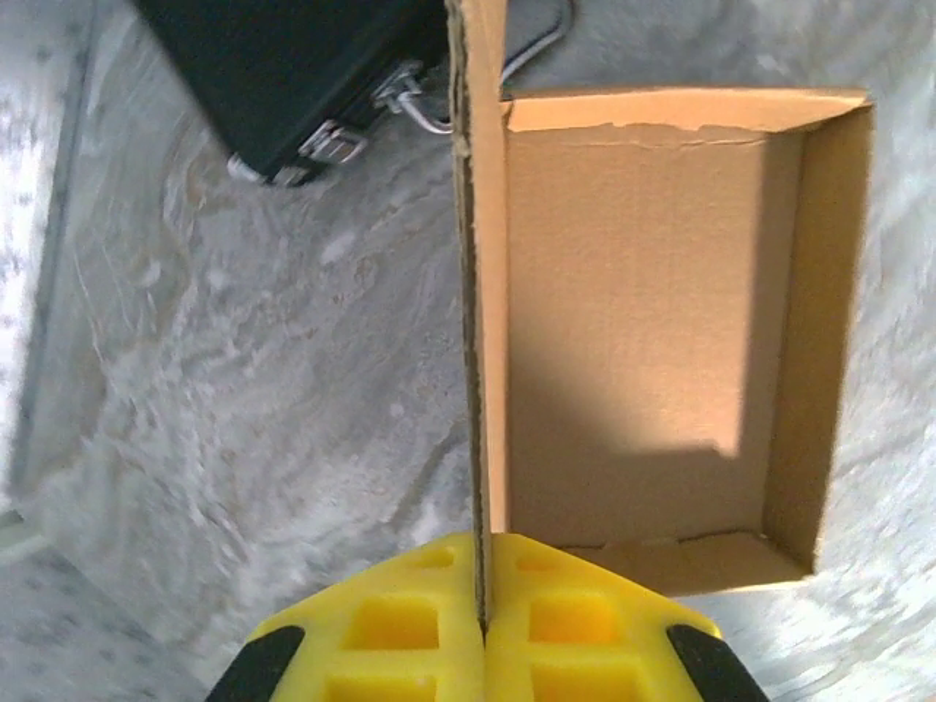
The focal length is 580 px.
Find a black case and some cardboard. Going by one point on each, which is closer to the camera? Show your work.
Black case: pixel (284, 76), depth: about 29.6 cm
Cardboard: pixel (661, 237), depth: about 26.5 cm
Compare the depths: 26.5 < 29.6
Closer: cardboard
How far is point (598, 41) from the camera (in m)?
0.293
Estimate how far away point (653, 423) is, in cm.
28.6
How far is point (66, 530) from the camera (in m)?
0.565
